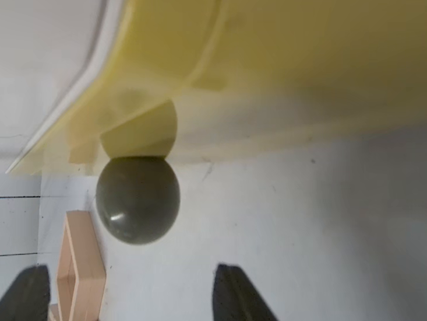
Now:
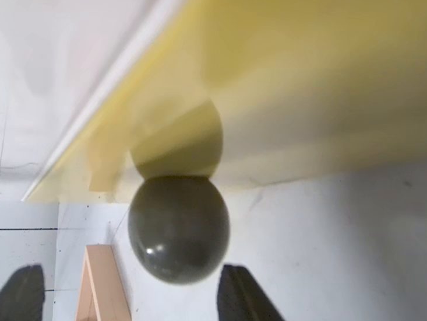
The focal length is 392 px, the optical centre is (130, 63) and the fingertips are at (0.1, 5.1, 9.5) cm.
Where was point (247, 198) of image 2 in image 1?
[200, 171]
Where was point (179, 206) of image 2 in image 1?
[137, 182]
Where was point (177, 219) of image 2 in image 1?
[136, 192]
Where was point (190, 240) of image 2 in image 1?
[146, 209]
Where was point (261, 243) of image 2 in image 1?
[210, 208]
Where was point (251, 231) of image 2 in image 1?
[203, 198]
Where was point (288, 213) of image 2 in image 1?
[231, 184]
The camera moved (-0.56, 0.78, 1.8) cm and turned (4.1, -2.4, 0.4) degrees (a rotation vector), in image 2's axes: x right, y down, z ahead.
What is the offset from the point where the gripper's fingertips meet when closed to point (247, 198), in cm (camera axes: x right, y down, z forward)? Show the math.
Same point in image 1: (200, 171)
Lens distortion: small
Without the rotation = (200, 171) rotated by (-4.1, 2.4, -0.4) degrees = (220, 202)
Disparity in x = 220 - 247 = -27 px
Pixels from centre = 220 - 130 = 90 px
Depth = (focal length × move right - pixels from centre × move ahead) / disparity = (392 × (-0.56) - 90 × 1.8) / (-27) = (-219.52 - 162) / (-27) = -381.52 / (-27) = 14.1 cm
Right of the camera ≈ 4.2 cm
Down from the camera ≈ 4.5 cm
From the fingertips = (right, down, depth) - fingertips = (4.2, 4.5, 14.1) - (0.1, 5.1, 9.5) = (4.1, -0.6, 4.6) cm
Between the fingers? no
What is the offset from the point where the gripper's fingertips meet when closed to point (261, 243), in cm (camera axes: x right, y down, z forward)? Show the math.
Same point in image 1: (210, 208)
Lens distortion: small
Without the rotation = (210, 208) rotated by (-4.1, 2.4, -0.4) degrees = (231, 242)
Disparity in x = 231 - 261 = -30 px
Pixels from centre = 231 - 130 = 101 px
Depth = (focal length × move right - pixels from centre × move ahead) / disparity = (392 × (-0.56) - 101 × 1.8) / (-30) = (-219.52 - 181.8) / (-30) = -401.32 / (-30) = 13.4 cm
Right of the camera ≈ 4.5 cm
Down from the camera ≈ 5.7 cm
From the fingertips = (right, down, depth) - fingertips = (4.5, 5.7, 13.4) - (0.1, 5.1, 9.5) = (4.4, 0.6, 3.9) cm
Between the fingers? no
